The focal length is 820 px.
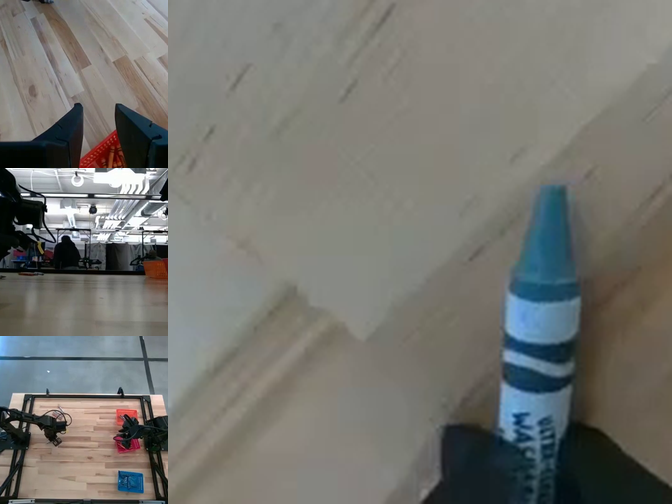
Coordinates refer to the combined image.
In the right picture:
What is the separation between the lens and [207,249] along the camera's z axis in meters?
0.087

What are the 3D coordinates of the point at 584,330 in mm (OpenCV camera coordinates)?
(18, 9, 90)

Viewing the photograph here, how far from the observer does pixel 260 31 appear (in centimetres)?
7.8

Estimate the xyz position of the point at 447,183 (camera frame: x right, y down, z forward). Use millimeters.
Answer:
(3, -7, 83)

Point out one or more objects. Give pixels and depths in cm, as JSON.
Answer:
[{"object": "blue-grey crayon", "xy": [538, 317], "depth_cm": 8.5}]

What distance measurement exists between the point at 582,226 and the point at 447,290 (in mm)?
16

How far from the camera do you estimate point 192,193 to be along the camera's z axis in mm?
84

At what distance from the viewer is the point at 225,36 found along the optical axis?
3.08 inches

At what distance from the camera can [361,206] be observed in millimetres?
85

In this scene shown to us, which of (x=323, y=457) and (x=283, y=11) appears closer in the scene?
(x=283, y=11)

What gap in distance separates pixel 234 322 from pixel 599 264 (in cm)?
4.0

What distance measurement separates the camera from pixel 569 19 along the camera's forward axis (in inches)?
3.02

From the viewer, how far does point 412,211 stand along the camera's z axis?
0.085m

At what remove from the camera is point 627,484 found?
81mm

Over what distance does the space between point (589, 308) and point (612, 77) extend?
0.025 metres

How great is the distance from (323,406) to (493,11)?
0.047 meters
